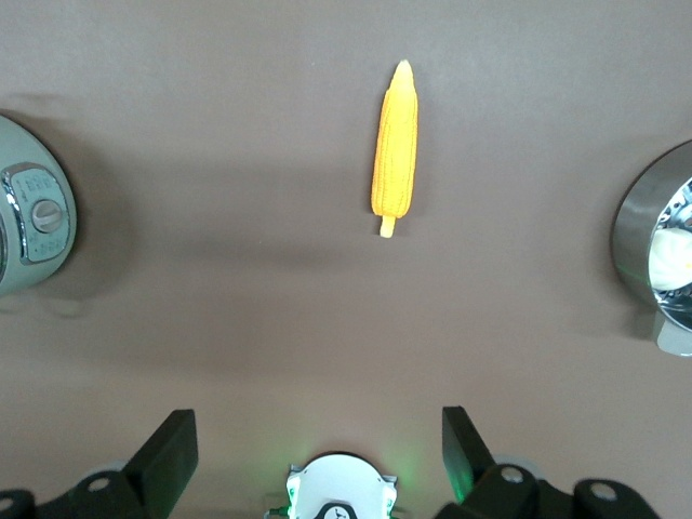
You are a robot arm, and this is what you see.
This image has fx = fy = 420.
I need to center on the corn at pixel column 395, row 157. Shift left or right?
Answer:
right
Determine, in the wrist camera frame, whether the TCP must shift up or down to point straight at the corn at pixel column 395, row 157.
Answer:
up
